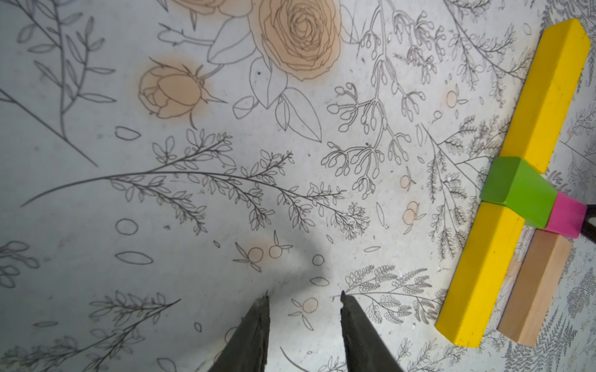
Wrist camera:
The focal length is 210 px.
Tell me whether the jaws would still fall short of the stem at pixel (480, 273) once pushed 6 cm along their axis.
no
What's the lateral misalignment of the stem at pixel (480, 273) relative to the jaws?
right by 11.5 cm
